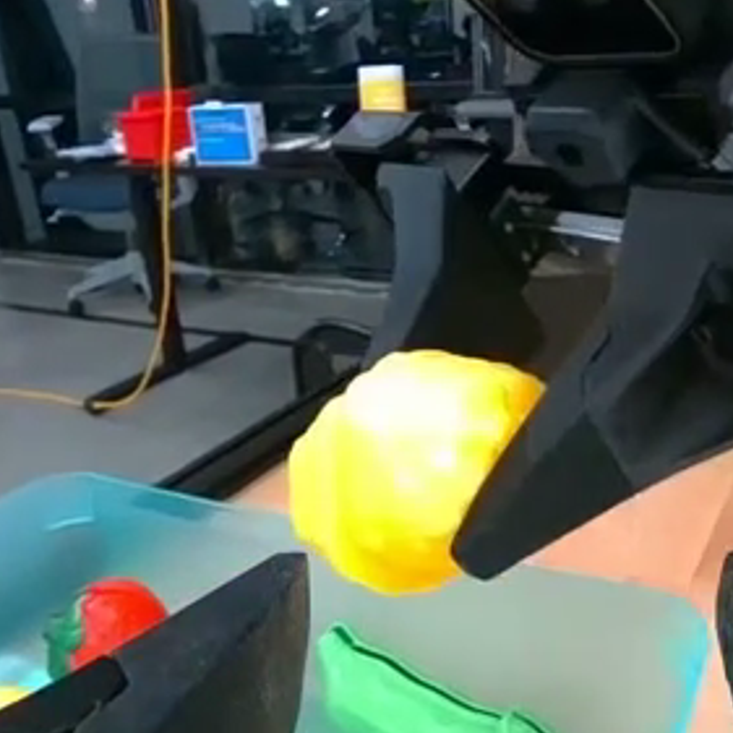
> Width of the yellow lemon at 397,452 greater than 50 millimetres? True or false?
false
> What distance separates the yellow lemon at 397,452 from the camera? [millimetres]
162 millimetres
